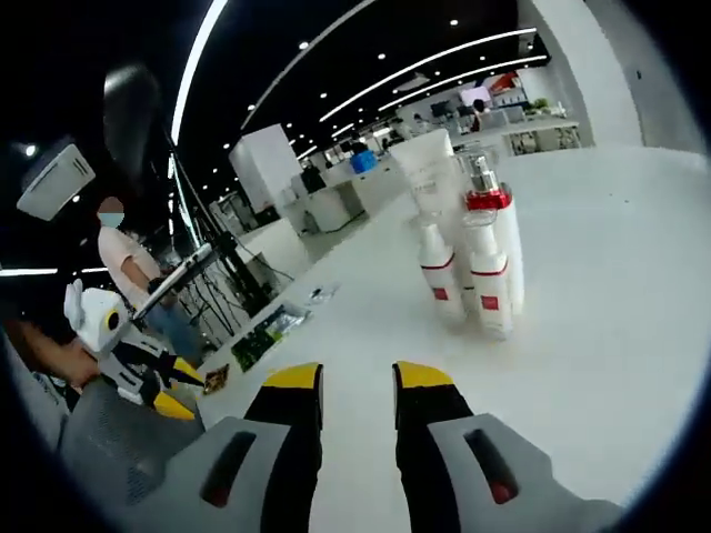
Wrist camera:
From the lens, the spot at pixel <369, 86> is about 419.9 centimeters away.
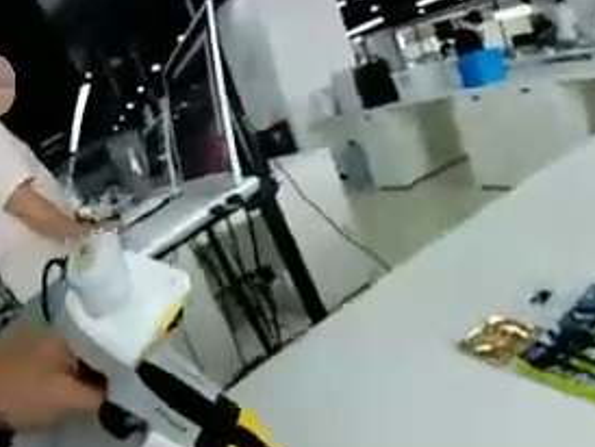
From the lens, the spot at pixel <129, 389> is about 26.5 centimeters away.
